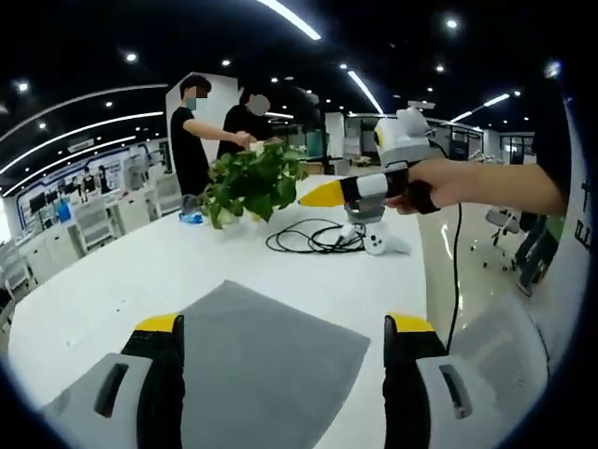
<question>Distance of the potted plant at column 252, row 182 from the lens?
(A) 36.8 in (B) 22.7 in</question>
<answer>B</answer>
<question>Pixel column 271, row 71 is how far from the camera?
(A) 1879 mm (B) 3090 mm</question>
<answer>B</answer>
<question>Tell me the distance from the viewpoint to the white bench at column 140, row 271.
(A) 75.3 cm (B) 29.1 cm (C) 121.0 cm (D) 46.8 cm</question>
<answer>D</answer>
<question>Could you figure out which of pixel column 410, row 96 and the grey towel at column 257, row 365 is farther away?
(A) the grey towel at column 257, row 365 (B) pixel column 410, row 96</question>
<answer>B</answer>
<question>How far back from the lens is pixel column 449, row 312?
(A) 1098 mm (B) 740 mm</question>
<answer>A</answer>
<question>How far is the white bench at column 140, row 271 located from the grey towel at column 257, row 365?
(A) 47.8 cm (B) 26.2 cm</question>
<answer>A</answer>
